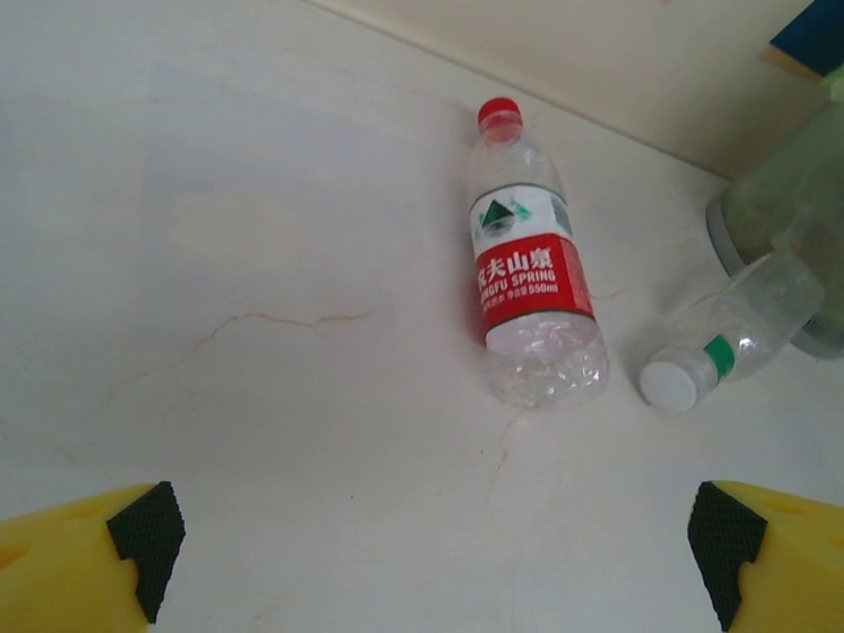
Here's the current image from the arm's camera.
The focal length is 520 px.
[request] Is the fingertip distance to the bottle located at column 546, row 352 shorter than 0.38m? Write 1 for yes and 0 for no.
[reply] 1
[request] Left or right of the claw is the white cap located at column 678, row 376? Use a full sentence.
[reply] To grasp the white cap located at column 678, row 376, the jaws have to slide right.
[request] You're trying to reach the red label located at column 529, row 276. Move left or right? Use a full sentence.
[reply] In the photo, the red label located at column 529, row 276 is found to the right of the gripper.
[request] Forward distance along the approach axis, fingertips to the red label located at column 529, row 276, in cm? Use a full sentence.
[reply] The along-axis distance from the fingertips to the red label located at column 529, row 276 works out to 20cm.
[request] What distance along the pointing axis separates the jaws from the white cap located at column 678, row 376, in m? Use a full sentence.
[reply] The forward distance from the fingertips along the gripper's axis to the white cap located at column 678, row 376 is 0.21m.
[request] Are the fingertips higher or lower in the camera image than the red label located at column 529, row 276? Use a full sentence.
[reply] In the camera image, the fingertips appear lower than the red label located at column 529, row 276.
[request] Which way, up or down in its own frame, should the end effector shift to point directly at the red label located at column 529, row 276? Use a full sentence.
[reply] For pointing at the red label located at column 529, row 276, the required vertical shift in gripper coordinates is down.
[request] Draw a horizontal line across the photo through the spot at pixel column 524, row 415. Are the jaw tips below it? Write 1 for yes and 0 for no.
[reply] 1.
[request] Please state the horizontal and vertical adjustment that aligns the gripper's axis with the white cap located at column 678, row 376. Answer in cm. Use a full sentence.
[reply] Aligning the claw with the white cap located at column 678, row 376 in the end effector's frame takes 16cm to the right and 10cm down.
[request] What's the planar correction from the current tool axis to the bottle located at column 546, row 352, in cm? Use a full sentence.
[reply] The sideways and vertical offset from the gripper's axis to the bottle located at column 546, row 352 is 6cm to the right and 6cm down.
